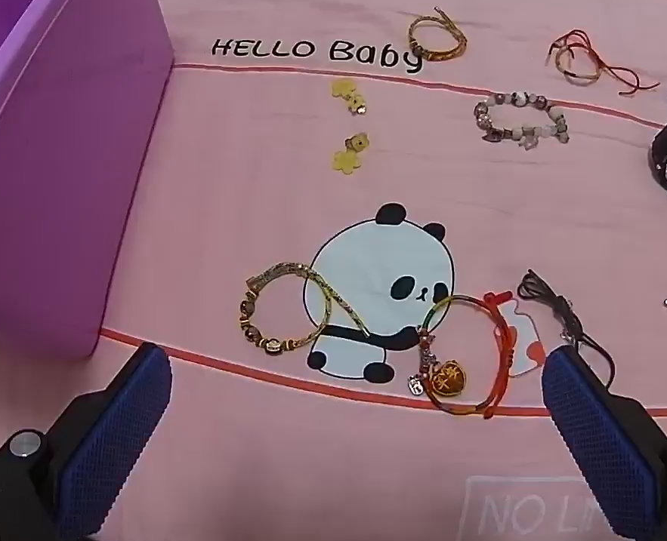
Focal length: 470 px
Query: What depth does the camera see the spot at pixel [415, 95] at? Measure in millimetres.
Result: approximately 351 millimetres
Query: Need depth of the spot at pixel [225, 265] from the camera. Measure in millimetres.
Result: approximately 310 millimetres
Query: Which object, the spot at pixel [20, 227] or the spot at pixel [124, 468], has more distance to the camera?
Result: the spot at pixel [20, 227]
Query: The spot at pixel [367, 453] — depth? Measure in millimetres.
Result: approximately 257 millimetres
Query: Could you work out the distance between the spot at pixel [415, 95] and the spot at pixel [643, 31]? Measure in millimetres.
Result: approximately 290 millimetres
